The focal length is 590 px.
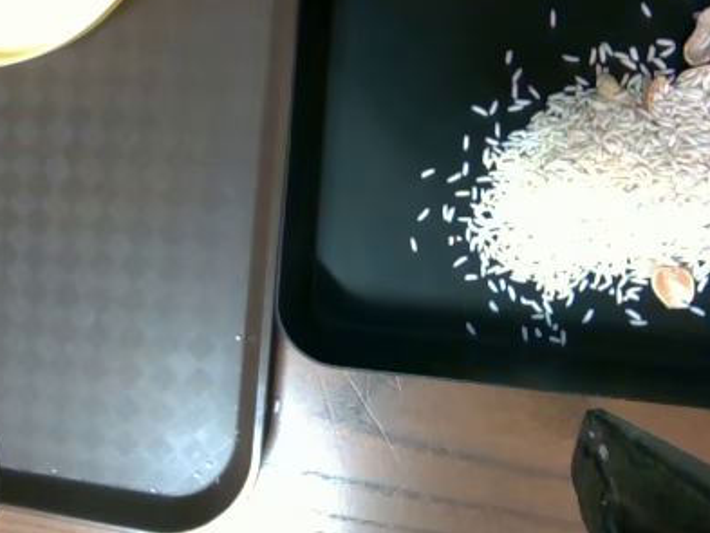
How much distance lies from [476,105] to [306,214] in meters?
0.087

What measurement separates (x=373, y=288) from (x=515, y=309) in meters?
0.062

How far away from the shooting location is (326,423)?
0.906ft

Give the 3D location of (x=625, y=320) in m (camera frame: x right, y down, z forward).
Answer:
(0.113, 0.023, 0.266)

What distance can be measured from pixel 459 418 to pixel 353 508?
2.59 inches

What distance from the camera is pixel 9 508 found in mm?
274

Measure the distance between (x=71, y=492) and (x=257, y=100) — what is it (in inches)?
8.41

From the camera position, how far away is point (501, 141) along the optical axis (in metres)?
0.261

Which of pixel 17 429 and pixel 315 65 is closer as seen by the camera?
pixel 315 65

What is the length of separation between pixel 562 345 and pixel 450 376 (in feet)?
0.193

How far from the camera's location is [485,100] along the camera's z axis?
26.0cm

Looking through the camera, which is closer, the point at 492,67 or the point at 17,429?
the point at 492,67

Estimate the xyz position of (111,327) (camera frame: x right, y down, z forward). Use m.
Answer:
(-0.119, 0.030, 0.274)

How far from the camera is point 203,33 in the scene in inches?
10.29

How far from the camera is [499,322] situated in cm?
26.8

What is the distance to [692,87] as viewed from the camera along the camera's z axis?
0.836 feet

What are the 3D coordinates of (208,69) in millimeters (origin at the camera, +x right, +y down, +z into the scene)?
(-68, -91, 262)

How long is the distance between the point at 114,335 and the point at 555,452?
8.26 inches

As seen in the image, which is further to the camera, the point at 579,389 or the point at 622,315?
the point at 622,315

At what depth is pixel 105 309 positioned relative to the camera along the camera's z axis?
0.897 ft

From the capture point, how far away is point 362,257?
268 mm
